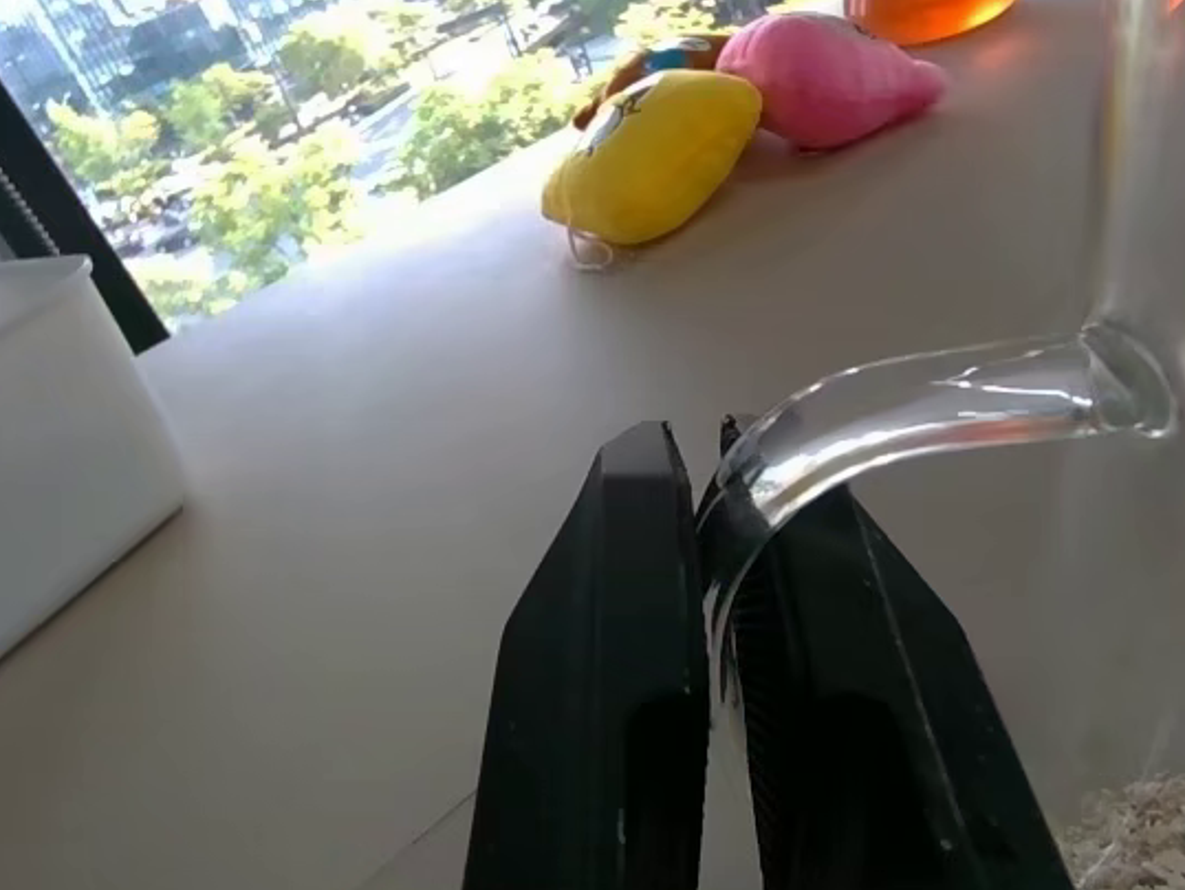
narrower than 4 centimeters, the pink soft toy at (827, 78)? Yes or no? no
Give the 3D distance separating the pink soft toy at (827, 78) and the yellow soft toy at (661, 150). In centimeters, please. 7.9 centimeters
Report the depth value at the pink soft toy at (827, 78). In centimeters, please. 37.1 centimeters
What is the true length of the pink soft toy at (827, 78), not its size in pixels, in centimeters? 8.0 centimeters
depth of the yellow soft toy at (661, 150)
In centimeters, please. 35.8 centimeters
